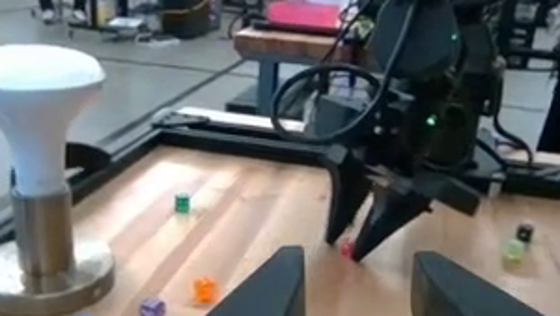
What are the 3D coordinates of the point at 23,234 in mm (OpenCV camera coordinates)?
(-180, 54, 431)

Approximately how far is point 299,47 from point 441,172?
1.137m

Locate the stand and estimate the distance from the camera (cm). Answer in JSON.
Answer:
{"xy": [40, 195], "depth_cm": 42.9}

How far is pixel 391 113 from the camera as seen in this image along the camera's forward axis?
1.589ft

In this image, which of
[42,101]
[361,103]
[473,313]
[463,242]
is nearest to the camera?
[473,313]

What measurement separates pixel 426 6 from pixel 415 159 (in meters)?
0.123

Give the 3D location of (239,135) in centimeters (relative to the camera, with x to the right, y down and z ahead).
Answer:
(-4.9, -2.7, 75.8)

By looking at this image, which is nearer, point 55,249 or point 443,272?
point 443,272

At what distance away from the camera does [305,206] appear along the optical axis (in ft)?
1.914

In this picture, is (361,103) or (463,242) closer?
(361,103)

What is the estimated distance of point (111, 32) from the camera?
4.561 meters

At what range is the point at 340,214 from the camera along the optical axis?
520mm

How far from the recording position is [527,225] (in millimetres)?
555

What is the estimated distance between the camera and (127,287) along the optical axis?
440mm

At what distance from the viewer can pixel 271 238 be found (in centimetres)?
52.2

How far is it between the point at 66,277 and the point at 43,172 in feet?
0.247

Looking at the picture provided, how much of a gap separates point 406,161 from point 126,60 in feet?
12.173

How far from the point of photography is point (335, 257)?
0.497 metres
